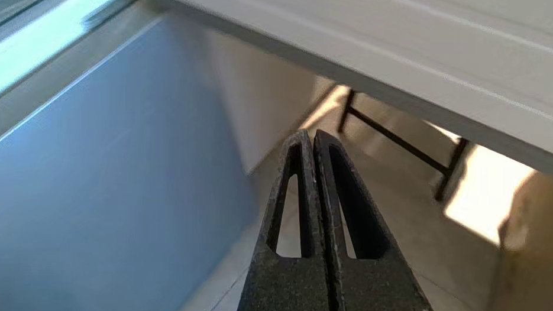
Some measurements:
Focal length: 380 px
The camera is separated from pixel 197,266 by 0.996 metres.
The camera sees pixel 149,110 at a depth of 0.590 metres.
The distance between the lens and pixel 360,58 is 0.382 metres.
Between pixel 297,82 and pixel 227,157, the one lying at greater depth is pixel 297,82.
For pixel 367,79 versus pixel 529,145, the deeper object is pixel 367,79.
